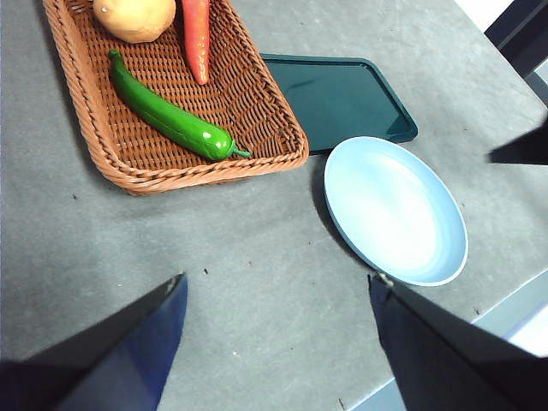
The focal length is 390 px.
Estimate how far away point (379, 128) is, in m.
0.56
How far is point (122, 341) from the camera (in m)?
0.09
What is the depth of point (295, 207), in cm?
41.4
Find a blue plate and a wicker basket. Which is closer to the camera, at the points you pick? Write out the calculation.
Blue plate: at (427, 258), depth ≈ 46.1 cm
Wicker basket: at (94, 129), depth ≈ 28.6 cm
Comparison: 28.6 < 46.1
Closer to the camera: wicker basket
